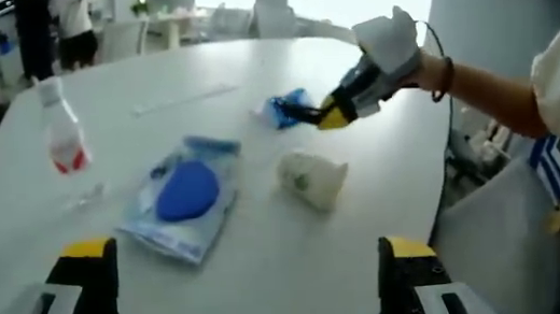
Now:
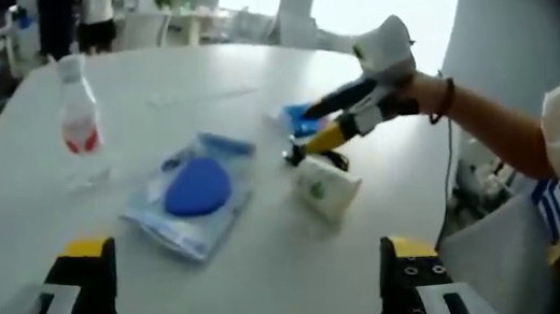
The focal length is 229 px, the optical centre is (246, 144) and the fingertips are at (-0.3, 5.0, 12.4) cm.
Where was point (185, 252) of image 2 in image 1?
[181, 256]
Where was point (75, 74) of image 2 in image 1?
[54, 98]
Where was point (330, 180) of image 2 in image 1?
[315, 169]
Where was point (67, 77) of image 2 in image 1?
[47, 102]
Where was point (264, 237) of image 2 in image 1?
[256, 233]
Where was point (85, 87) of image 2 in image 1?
[66, 108]
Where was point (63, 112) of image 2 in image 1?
[48, 134]
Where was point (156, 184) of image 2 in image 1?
[147, 193]
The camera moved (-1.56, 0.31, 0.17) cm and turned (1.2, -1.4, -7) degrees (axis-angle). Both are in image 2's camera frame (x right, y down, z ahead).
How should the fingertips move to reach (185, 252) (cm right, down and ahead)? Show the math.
Same point in image 1: (181, 256)
Lens distortion: too large to triangulate
Depth by eye ≈ 20.5 cm
Right of the camera ≈ -6.0 cm
Down from the camera ≈ 10.8 cm
Offset = (right, down, depth) - fingertips = (-6.0, 10.8, 20.5) - (-0.3, 5.0, 12.4) = (-5.7, 5.8, 8.1) cm
Would closing now pinch that exact spot? no
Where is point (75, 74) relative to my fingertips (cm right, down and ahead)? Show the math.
Same point in image 1: (54, 98)
Lens distortion: too large to triangulate
Depth by eye ≈ 18.8 cm
Right of the camera ≈ -18.4 cm
Down from the camera ≈ -7.6 cm
Offset = (right, down, depth) - fingertips = (-18.4, -7.6, 18.8) - (-0.3, 5.0, 12.4) = (-18.1, -12.6, 6.4) cm
Would closing now pinch that exact spot? no
